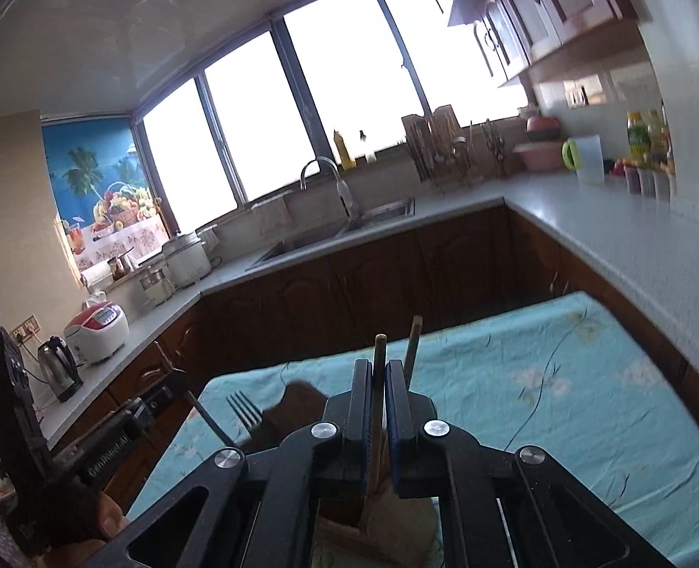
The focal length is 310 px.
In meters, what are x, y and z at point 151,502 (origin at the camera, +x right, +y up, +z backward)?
(-0.328, -0.344, -0.336)

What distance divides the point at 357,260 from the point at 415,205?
37.5 centimetres

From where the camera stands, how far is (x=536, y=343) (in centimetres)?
38.6

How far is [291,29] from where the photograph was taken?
1487mm

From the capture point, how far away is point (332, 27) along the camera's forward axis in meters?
1.45

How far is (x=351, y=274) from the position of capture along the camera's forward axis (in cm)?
125.2

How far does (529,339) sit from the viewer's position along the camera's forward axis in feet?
1.30

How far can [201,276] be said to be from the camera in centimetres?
175.3

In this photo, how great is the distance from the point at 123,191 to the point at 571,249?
8.074 ft

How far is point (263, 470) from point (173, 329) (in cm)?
139.9

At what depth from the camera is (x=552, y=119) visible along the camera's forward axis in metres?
1.11

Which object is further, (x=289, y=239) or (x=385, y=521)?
(x=289, y=239)

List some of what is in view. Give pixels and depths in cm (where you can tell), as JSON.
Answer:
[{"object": "rice cooker", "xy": [98, 328]}, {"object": "wooden chopstick", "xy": [379, 356]}, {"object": "holder", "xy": [398, 529], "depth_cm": 16.4}, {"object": "kettle", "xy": [59, 368]}, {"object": "fork", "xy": [243, 414]}]

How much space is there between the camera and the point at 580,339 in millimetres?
347

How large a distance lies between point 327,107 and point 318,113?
6.7 cm

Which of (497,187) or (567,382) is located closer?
(567,382)

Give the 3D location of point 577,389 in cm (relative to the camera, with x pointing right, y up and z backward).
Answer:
(26.7, -12.5, -28.4)
